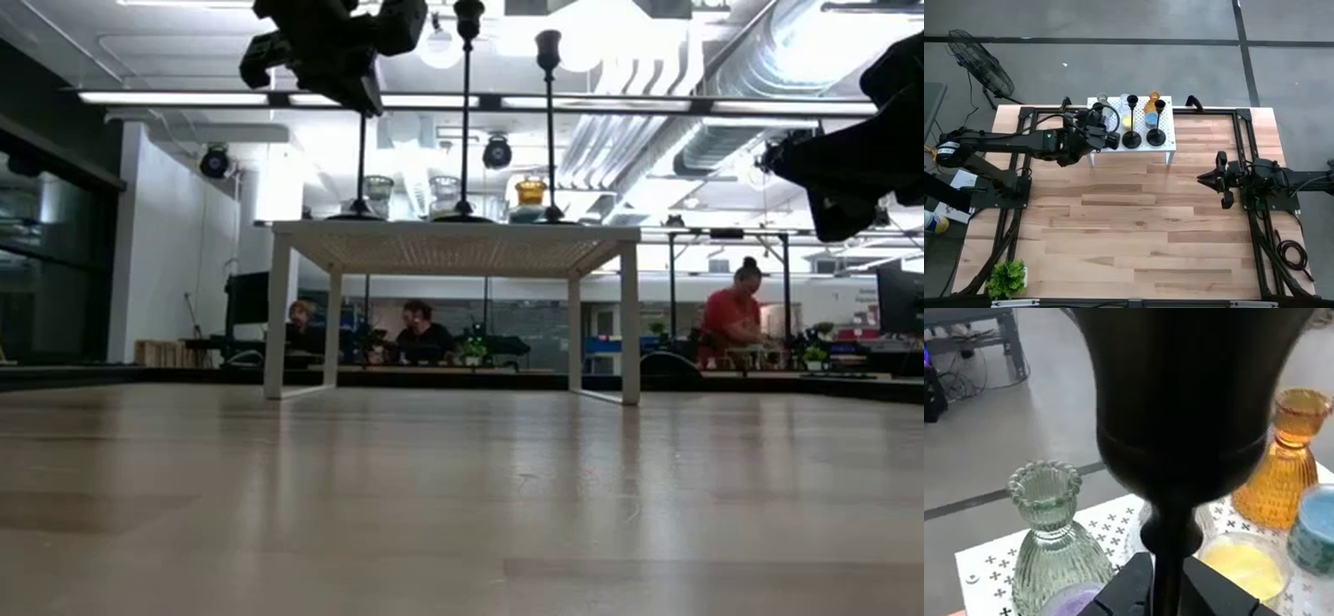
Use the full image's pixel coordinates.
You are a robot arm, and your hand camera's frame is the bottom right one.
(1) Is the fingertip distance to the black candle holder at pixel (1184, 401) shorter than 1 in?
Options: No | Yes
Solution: No
